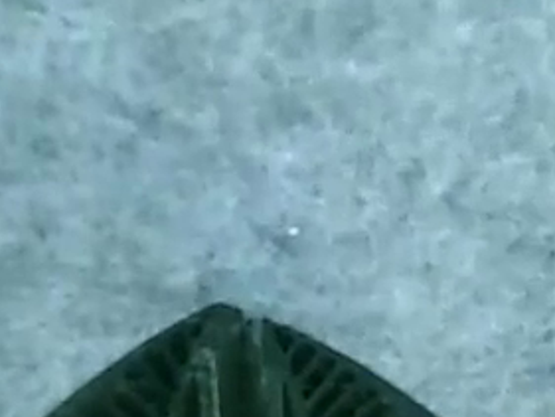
Relative to the camera, the point at column 36, row 271 sits at a depth of 0.117 metres.
Going straight from the point at column 510, row 85 to the point at column 147, row 2 covers 0.045 metres.
The distance from the camera to the point at column 520, row 202 is 0.111 metres.
The point at column 168, row 74 has a depth from the camera of 0.108 metres.
From where the picture was taken, the point at column 429, row 346 is about 0.118 metres away.
